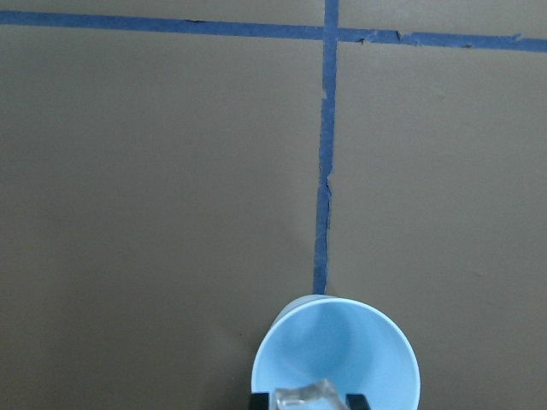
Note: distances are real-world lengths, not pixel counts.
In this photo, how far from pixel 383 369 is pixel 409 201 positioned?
114 mm

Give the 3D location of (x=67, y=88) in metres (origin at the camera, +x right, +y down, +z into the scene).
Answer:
(-0.143, -0.080, 0.272)

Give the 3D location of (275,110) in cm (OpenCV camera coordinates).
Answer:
(0.1, -6.5, 27.4)

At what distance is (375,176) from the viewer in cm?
27.2

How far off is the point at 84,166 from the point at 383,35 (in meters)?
0.227

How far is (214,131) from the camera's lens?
0.272m

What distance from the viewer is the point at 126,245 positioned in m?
0.265

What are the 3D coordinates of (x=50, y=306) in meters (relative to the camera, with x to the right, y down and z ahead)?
(-0.148, 0.068, 0.260)

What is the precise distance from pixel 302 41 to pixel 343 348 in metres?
0.211

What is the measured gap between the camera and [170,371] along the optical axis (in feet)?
0.849

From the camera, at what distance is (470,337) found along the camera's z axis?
0.868 ft

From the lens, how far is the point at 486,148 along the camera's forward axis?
0.275 m

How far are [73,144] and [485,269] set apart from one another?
0.294 meters

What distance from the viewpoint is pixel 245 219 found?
0.268m

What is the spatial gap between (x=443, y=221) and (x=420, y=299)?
0.055m

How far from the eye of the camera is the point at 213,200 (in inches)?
10.57

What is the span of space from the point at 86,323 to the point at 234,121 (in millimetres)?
167

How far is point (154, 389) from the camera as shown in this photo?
0.258m
